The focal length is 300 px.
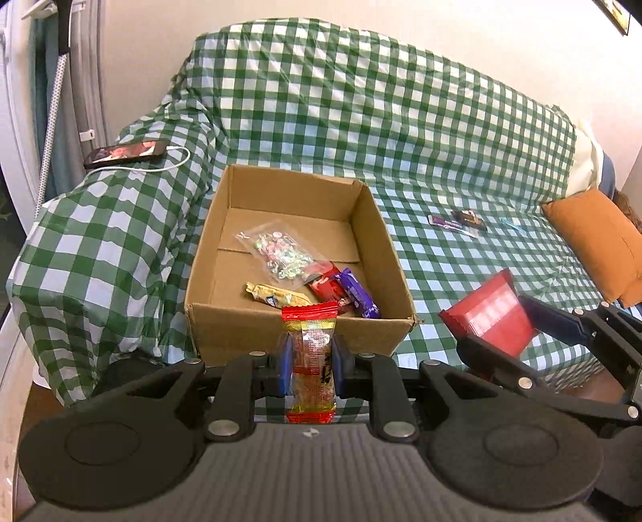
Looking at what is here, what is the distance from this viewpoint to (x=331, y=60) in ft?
2.121

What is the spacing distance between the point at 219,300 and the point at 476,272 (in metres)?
0.566

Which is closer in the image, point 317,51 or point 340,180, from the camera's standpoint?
point 340,180

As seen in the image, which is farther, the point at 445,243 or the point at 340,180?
the point at 445,243

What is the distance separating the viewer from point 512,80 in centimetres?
75.8

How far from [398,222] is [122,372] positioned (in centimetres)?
65.3

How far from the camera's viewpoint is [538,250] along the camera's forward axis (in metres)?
0.756

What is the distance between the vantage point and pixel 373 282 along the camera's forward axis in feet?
1.590

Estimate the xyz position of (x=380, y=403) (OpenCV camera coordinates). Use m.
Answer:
(0.017, 0.034, 0.069)

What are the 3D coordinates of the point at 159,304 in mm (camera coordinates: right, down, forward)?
(-204, 48, 358)

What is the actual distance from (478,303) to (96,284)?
35.8 centimetres

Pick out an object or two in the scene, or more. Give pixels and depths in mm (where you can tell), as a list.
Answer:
- cardboard box (250, 333): 329 mm
- red wrapper (327, 283): 483 mm
- purple bar (356, 295): 443 mm
- gold bar (277, 297): 426 mm
- orange cushion (602, 249)
- white cable (143, 170)

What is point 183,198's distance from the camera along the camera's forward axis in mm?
481

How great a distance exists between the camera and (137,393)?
69mm

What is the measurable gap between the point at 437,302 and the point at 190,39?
101.8cm

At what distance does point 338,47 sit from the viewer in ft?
2.068

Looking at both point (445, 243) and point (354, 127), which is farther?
point (354, 127)

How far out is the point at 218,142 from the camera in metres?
0.705
